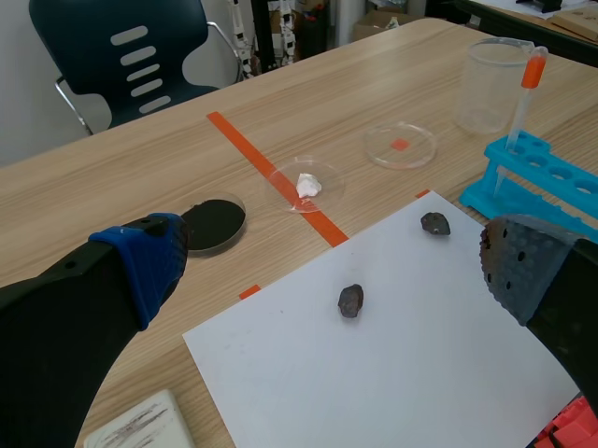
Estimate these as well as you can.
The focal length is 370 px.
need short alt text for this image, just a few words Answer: Gripper over lab samples on a table
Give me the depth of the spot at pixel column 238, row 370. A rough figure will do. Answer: 0.29 meters
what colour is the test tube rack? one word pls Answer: Blue
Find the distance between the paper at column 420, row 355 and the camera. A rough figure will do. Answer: 0.29 meters
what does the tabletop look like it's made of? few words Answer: Light wood or wood laminate
